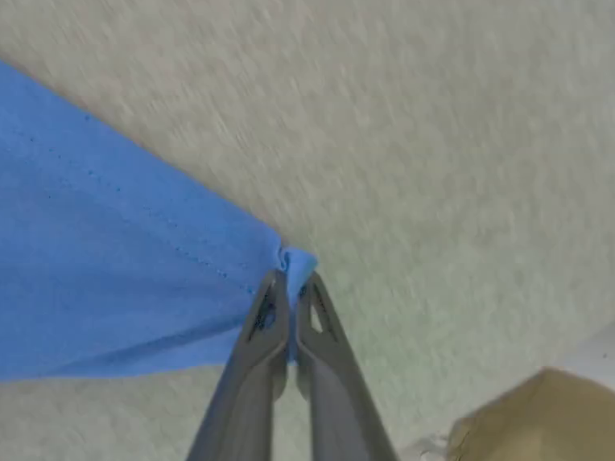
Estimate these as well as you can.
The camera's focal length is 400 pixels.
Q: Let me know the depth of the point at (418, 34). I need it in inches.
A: Approx. 4.5 in
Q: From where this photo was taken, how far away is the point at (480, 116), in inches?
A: Approx. 4.6 in
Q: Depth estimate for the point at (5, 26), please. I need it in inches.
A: Approx. 4.0 in
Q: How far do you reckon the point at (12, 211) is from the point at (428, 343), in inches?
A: Approx. 4.9 in
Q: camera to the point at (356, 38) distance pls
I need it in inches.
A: Approx. 4.4 in
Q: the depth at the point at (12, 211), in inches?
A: Approx. 4.0 in
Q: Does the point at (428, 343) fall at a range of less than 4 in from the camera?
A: No
